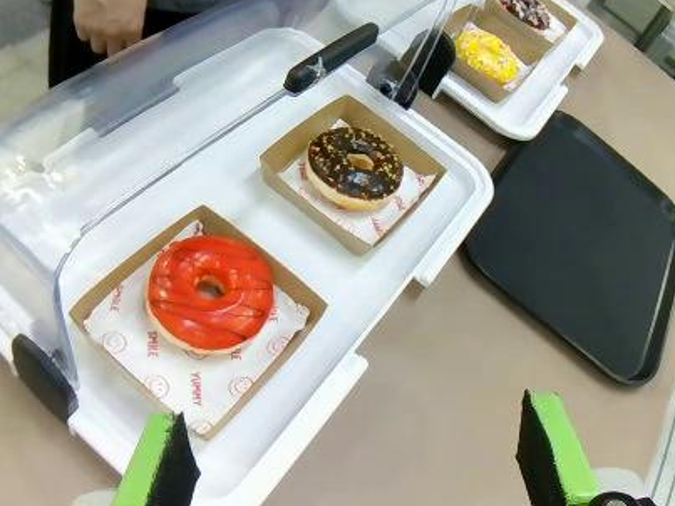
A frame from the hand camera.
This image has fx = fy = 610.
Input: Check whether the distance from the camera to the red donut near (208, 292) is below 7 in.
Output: No.
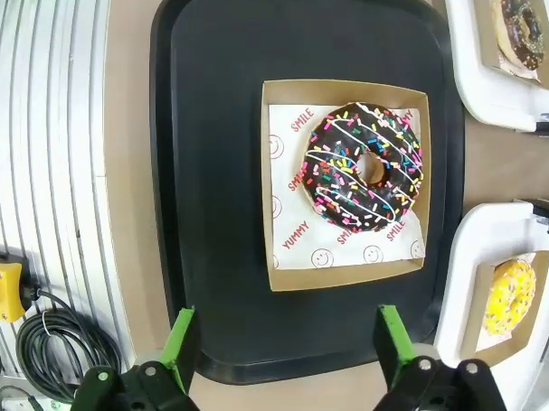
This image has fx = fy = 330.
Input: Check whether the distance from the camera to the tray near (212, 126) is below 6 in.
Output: No.
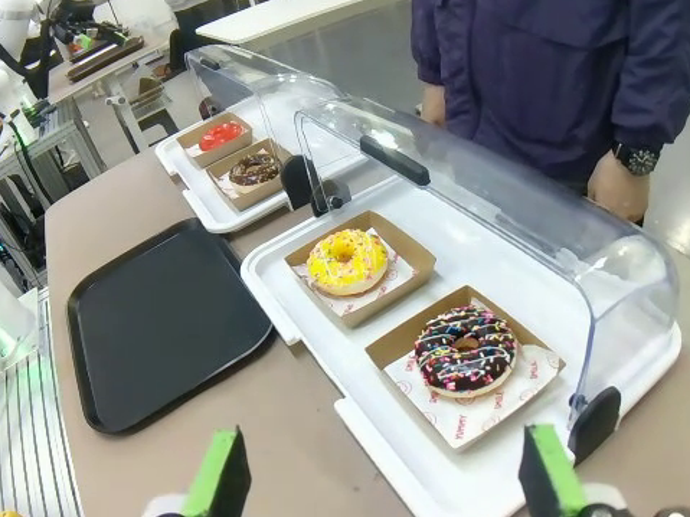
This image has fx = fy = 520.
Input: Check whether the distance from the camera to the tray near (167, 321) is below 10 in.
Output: No.
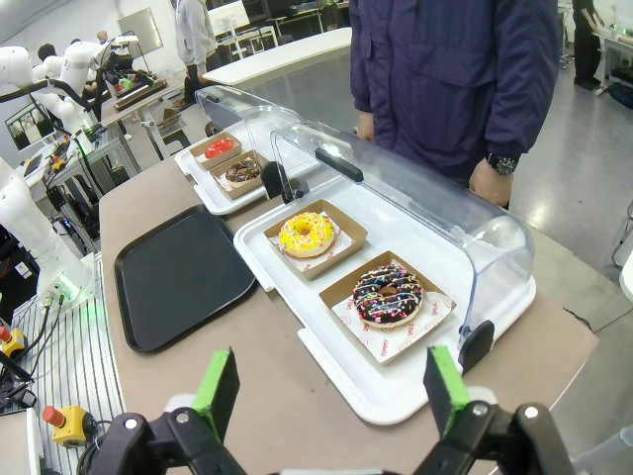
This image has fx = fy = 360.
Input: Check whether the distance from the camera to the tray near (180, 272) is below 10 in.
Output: No.
